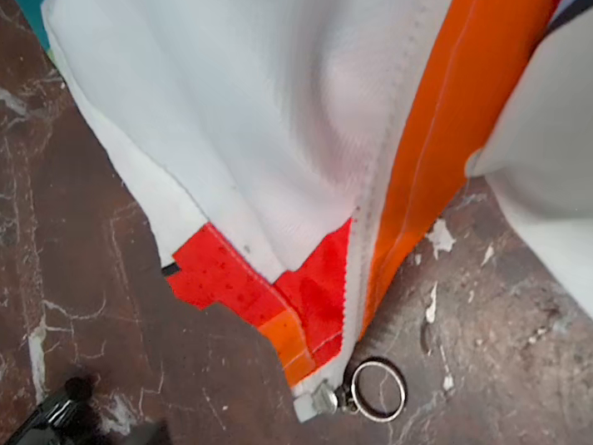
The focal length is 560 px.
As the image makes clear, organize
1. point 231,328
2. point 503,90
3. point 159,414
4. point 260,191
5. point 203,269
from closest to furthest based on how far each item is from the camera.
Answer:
point 503,90
point 260,191
point 203,269
point 231,328
point 159,414

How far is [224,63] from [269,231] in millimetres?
54

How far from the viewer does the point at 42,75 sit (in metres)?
0.28

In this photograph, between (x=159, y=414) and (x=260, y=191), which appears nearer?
(x=260, y=191)

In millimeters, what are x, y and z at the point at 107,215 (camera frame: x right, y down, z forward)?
(-78, -6, 270)

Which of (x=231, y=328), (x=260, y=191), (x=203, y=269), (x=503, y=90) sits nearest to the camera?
(x=503, y=90)

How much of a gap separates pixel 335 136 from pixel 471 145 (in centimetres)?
3.7

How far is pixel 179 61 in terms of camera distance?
0.495 ft

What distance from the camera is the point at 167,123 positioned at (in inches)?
6.83

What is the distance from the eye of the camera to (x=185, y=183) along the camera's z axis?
18.9 centimetres

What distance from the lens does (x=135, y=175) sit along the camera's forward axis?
21.5cm

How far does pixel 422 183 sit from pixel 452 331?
0.07 m

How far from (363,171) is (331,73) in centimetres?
2.7

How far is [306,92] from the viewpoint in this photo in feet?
0.45

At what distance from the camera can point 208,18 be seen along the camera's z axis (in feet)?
0.44

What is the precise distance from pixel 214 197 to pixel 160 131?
2.5 cm

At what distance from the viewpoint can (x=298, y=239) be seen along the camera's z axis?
0.17 metres

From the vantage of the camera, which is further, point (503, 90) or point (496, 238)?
point (496, 238)

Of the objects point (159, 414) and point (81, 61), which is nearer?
point (81, 61)

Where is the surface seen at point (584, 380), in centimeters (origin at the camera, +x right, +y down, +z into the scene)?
(8.7, 4.5, 16.4)

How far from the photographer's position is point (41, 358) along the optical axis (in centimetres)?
31.8

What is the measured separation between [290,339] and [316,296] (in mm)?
25

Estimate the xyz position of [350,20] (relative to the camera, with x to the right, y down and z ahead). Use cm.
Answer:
(1.3, -4.5, 12.9)
